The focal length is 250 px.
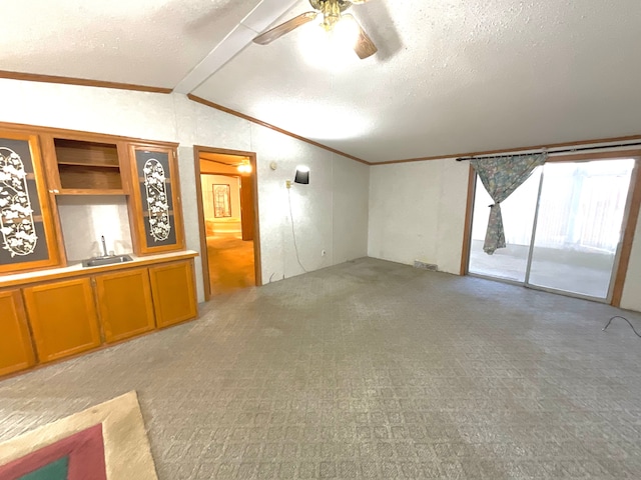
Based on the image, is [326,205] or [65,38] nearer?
[65,38]

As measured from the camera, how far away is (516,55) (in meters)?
1.85

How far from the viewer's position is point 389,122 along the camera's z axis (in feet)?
10.7

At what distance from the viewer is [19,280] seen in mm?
1888

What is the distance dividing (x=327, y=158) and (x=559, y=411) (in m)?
4.24

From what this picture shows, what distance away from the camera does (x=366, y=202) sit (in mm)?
5691

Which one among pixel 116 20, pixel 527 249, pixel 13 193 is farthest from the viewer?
pixel 527 249

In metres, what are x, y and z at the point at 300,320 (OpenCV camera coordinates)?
(-0.22, 0.92, 2.88)

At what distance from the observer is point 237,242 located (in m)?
7.65

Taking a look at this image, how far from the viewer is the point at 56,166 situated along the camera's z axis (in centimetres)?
208

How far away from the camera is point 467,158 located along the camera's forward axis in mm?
4191

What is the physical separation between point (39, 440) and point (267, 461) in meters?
1.33

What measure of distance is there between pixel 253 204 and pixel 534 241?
4180mm

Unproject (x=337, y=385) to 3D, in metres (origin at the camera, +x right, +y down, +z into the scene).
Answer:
(0.12, 1.08, 1.89)

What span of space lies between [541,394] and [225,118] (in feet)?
13.6

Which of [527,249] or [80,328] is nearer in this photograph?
[80,328]

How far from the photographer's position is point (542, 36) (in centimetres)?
166

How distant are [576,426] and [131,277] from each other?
3551mm

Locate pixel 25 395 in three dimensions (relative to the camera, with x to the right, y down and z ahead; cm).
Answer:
(-209, 110, 179)

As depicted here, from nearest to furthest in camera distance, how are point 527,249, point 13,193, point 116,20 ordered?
point 116,20 < point 13,193 < point 527,249

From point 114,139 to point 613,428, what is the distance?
426 centimetres

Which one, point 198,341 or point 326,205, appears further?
point 326,205

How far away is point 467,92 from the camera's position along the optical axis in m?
2.40
